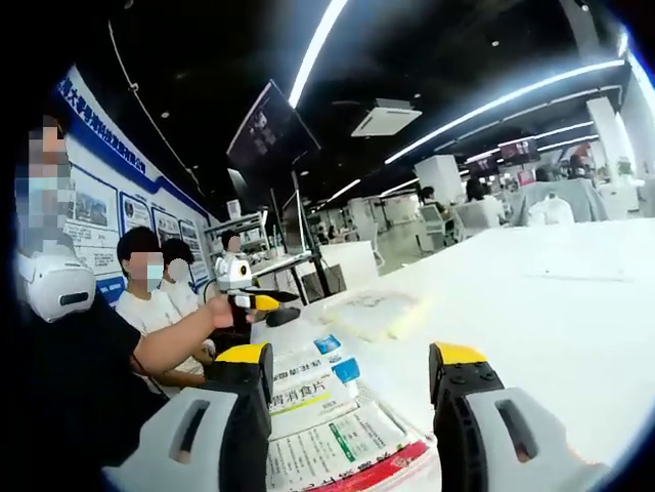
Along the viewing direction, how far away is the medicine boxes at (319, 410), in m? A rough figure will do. Approx. 0.14 m.
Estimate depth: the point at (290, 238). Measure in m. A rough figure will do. Approx. 0.96 m.
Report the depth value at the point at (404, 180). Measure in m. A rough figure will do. Approx. 5.23 m.
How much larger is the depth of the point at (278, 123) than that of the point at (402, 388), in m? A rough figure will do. Approx. 0.50 m.
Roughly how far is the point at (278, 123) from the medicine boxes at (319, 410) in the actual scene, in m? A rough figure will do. Approx. 0.88 m.
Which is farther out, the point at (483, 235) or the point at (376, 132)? The point at (376, 132).
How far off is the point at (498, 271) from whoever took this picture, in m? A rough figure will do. Approx. 0.45 m.
